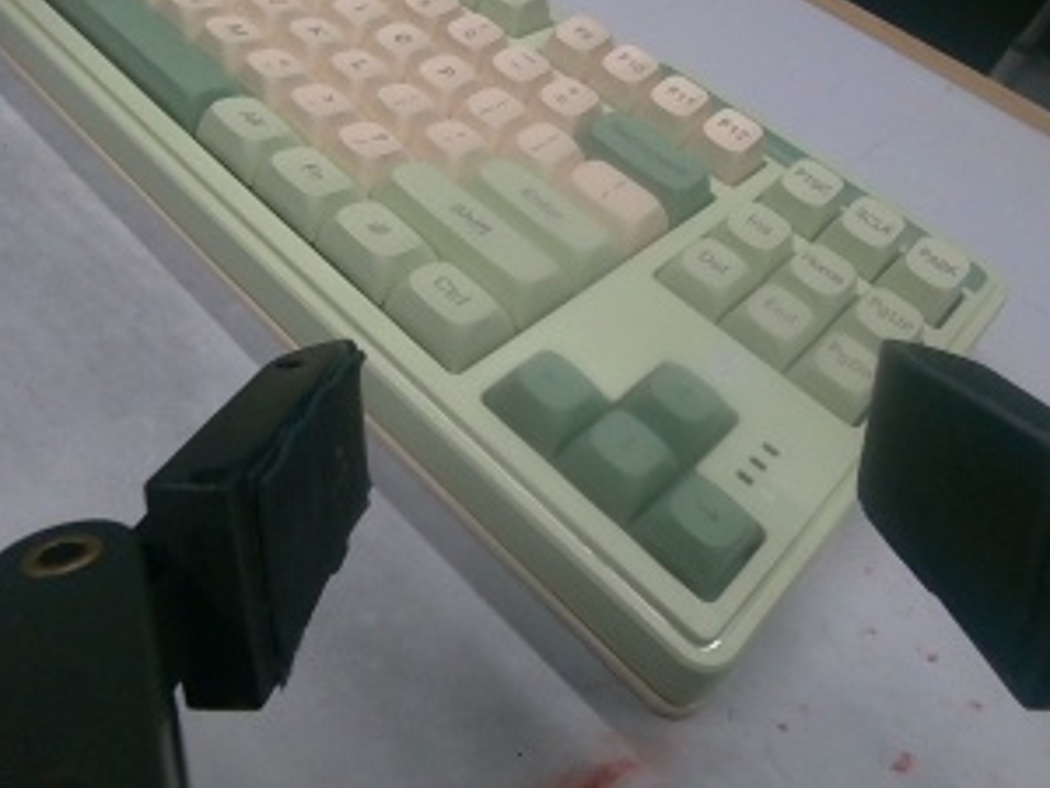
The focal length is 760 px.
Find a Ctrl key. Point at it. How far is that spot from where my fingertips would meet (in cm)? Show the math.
Where the fingertips would meet: pixel (609, 392), depth ~ 11.0 cm
Ctrl key: pixel (446, 309), depth ~ 15.2 cm
Forward = object depth - fingertip depth = 15.2 - 11.0 = 4.2 cm
Right of the fingertips ~ -2.9 cm
Down from the fingertips ~ -1.5 cm
Total distance = sqrt(forward**2 + right**2 + down**2) = sqrt(4.2**2 + (-2.9)**2 + (-1.5)**2) = 5.3 cm
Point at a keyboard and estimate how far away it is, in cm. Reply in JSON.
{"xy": [481, 197], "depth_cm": 18.1}
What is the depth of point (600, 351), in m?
0.163
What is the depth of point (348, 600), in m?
0.139
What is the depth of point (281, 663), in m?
0.073
